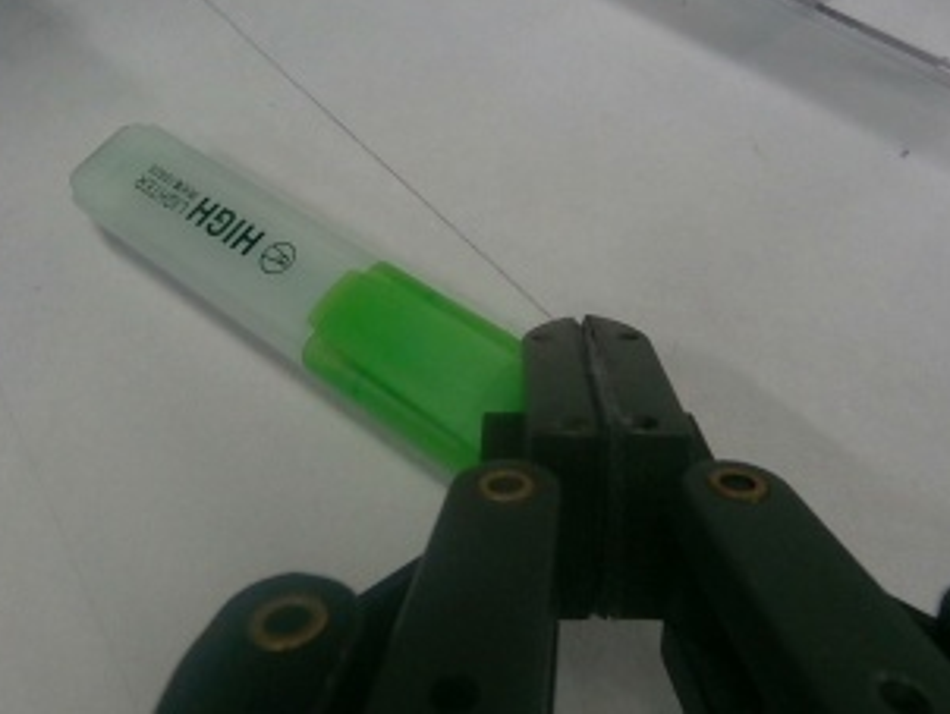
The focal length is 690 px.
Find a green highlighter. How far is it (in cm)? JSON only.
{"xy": [394, 344], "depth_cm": 11.2}
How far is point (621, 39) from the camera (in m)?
0.15
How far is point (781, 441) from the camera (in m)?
0.11
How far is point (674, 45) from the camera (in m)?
0.15
